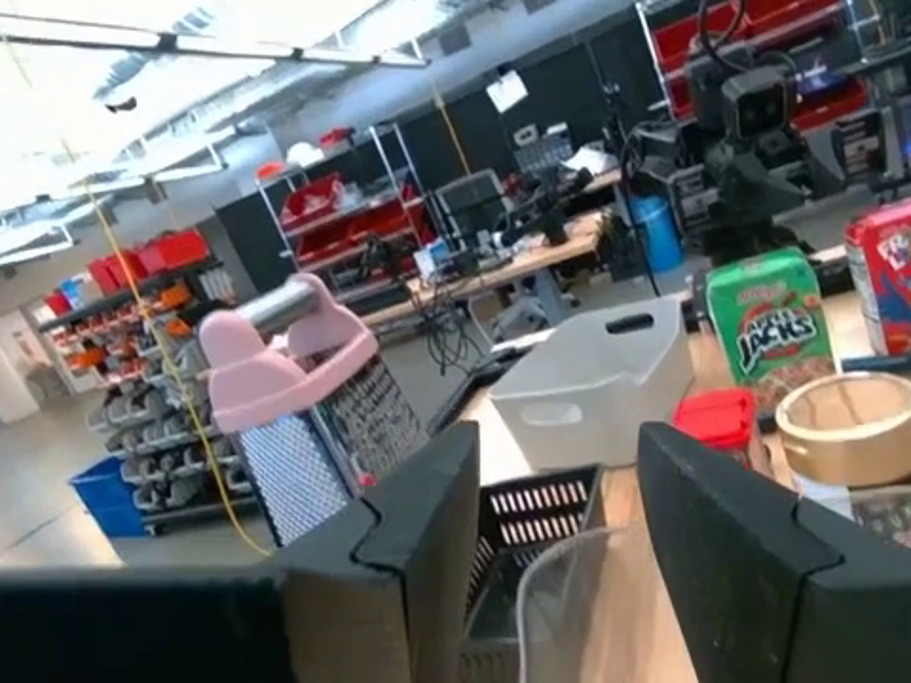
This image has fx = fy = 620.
Operator: To approach the red-lidded jar from its side facing toward the gripper, should you come in from the right or left, in the camera's view? Return JSON.
Robot: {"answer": "left"}
Operator: After a vertical cut through the gripper's center, which piece, left or right, should I keep to hold on to the red-lidded jar? Return JSON.
Robot: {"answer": "right"}
